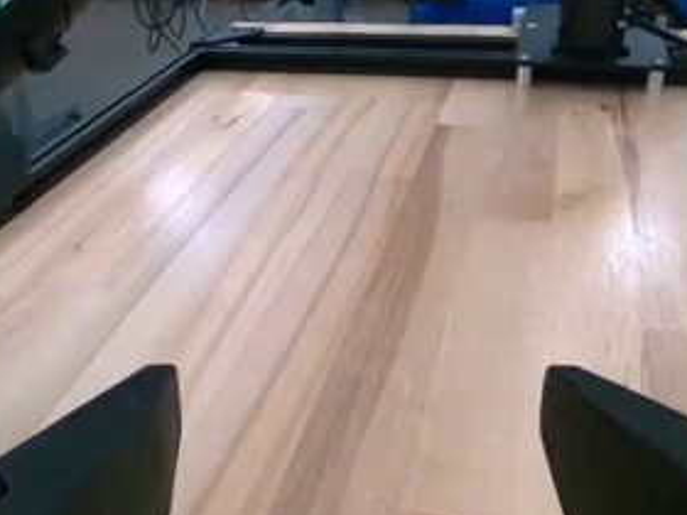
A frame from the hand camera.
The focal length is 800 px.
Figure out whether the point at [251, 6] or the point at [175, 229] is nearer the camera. the point at [175, 229]
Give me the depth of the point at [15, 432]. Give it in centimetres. approx. 33.5 cm
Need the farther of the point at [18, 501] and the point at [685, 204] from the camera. the point at [685, 204]
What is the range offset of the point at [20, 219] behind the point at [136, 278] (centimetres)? approx. 7.4 cm
